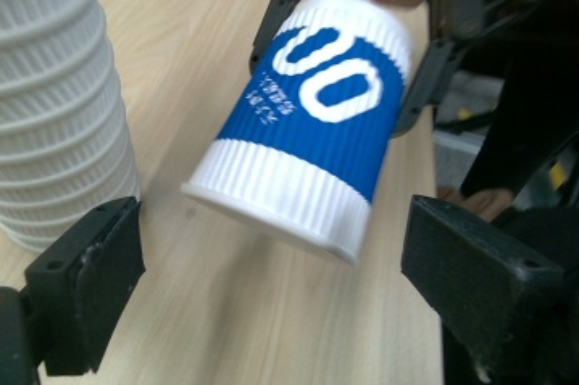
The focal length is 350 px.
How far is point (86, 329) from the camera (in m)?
0.067
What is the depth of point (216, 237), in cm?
20.6
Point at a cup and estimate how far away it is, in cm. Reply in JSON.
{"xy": [287, 173], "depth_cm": 11.2}
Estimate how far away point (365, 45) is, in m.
0.127
